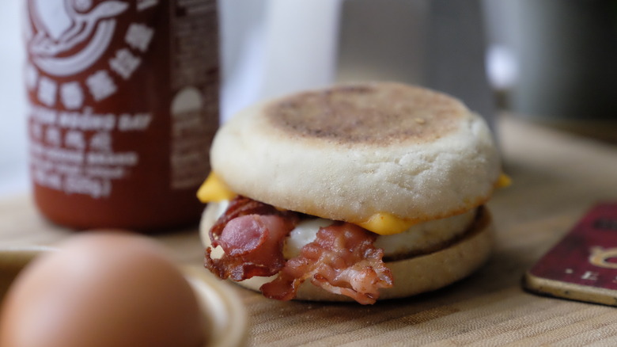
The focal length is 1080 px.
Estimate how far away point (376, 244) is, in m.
0.337
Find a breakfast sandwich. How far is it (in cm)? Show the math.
Position in the image: (350, 194)
Endpoints: (205, 211), (506, 177)
Size in pixels = sqrt((506 - 205)**2 + (211 - 177)**2) = 303 px
True size ~ 9.5 cm
Depth = focal length * true size / size in pixels = 1080 * 9.5 / 303 = 33.9 cm
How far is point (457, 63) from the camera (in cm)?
45.9
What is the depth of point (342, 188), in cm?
32.8
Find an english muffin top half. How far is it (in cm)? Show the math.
Position in the image: (360, 154)
Endpoints: (213, 149), (497, 156)
Size in pixels = sqrt((497 - 213)**2 + (156 - 149)**2) = 284 px
True size ~ 9.0 cm
Depth = focal length * true size / size in pixels = 1080 * 9.0 / 284 = 34.2 cm
